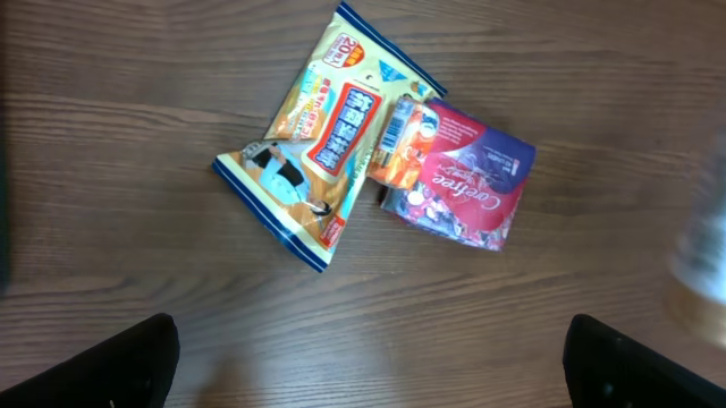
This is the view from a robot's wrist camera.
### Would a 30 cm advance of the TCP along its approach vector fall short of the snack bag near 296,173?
no

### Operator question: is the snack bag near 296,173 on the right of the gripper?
no

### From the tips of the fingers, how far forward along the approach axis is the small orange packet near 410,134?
Approx. 234 mm.

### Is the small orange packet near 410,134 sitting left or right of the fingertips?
I'd say right.

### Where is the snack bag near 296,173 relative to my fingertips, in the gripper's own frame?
The gripper should go 61 mm left, 50 mm down and 243 mm forward.

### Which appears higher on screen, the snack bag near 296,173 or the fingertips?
In the photo, the snack bag near 296,173 appears higher than the fingertips.

